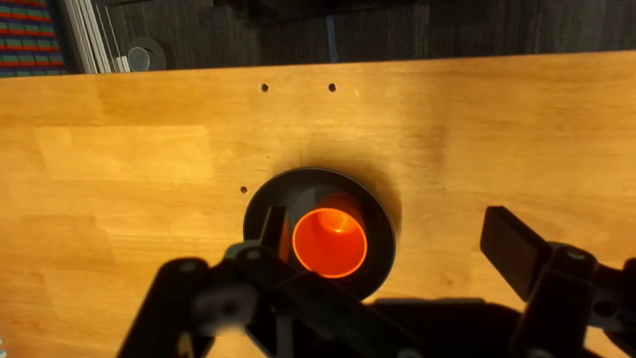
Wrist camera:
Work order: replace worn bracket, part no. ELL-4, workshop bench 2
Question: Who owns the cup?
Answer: Can't tell from the photo

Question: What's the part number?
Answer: ELL-4

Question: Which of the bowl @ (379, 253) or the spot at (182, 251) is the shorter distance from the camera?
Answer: The bowl @ (379, 253).

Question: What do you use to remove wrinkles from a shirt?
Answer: An iron or a steamer

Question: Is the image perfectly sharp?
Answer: No, it's a bit blurry

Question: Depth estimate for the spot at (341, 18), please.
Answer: 1169 millimetres.

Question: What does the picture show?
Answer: An orange cup sits on a round black dish on a wooden table, with dark gripper parts in the foreground.

